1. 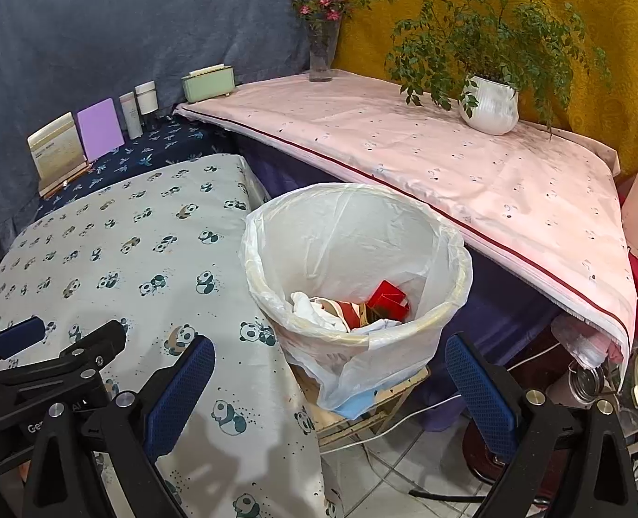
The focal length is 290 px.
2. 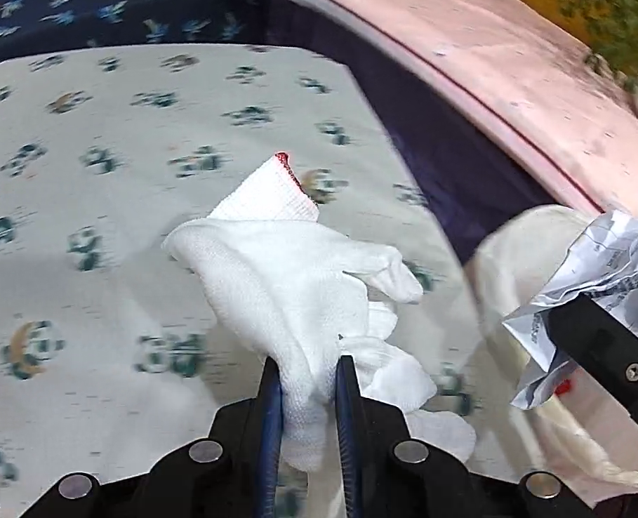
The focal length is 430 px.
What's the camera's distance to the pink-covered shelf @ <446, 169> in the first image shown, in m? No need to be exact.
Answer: 0.40 metres
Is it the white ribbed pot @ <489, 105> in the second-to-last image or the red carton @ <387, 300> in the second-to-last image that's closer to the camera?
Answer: the red carton
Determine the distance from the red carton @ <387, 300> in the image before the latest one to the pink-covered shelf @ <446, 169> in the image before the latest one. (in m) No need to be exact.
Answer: 0.22 metres
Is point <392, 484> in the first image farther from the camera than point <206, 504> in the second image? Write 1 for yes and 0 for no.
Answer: 1
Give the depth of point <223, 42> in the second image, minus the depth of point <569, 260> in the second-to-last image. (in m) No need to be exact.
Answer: 0.47 metres
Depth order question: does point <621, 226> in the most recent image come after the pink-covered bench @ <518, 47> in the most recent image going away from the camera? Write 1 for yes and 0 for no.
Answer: 0
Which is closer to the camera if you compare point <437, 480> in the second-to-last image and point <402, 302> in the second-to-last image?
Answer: point <402, 302> in the second-to-last image
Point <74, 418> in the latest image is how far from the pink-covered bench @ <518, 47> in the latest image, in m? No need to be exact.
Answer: 0.71 metres
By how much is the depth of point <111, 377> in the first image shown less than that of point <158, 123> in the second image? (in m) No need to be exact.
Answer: 0.10 metres
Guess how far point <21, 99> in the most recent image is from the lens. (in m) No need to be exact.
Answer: 0.30 metres
